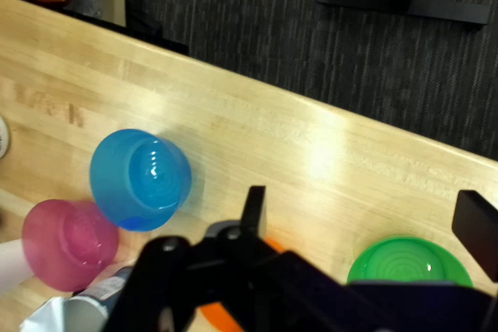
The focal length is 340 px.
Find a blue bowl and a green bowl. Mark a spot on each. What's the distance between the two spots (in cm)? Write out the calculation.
Blue bowl: pixel (139, 179), depth ≈ 44.4 cm
Green bowl: pixel (403, 261), depth ≈ 38.1 cm
Offset across the image ≈ 33.4 cm
Depth offset = 44.4 − 38.1 = 6.3 cm
Distance = √(offset across the image² + depth offset²) = √(33.4² + 6.3²) = 34.0 cm
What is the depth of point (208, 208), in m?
0.429
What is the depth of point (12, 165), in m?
0.492
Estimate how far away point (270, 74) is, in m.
1.229
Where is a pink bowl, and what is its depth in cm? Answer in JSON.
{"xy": [73, 245], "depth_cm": 46.4}
